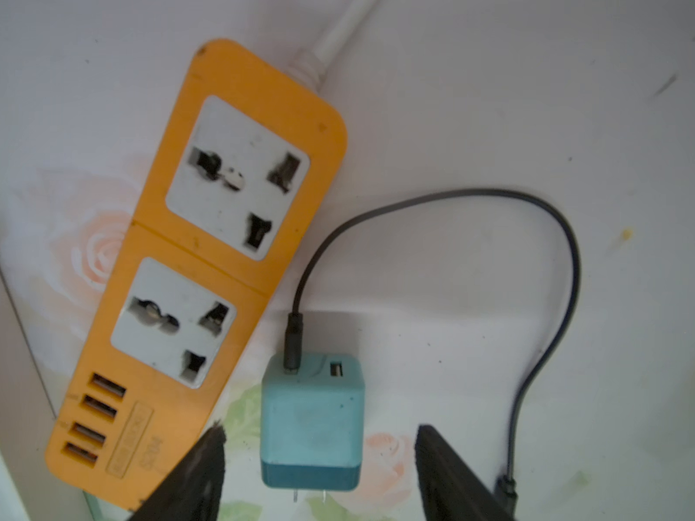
Q1. Tell me the distance from the viewpoint to the orange power strip at pixel (199, 252). Use a full sentence.
A1. Relative to the camera, the orange power strip at pixel (199, 252) sits at a depth of 3.6 in.

Q2. In this picture, how far from the camera is the surface at (329, 26)? Use a full sentence.
A2. Relative to the camera, the surface at (329, 26) sits at a depth of 4.2 in.

Q3. Compare the surface at (645, 386) with the surface at (82, 465): which one is closer to the camera? Use a full sentence.
A3. Looking at the surface at (645, 386) and the surface at (82, 465), the camera sits closer to the surface at (82, 465).

Q4. Estimate how far from the lens the teal charger adapter at pixel (312, 423) is. Use a full sentence.
A4. In this image, the depth of the teal charger adapter at pixel (312, 423) is roughly 4.2 in.

Q5. Estimate depth: the surface at (96, 64). Use a full sentence.
A5. The estimated depth of the surface at (96, 64) from the camera is 4.0 in.

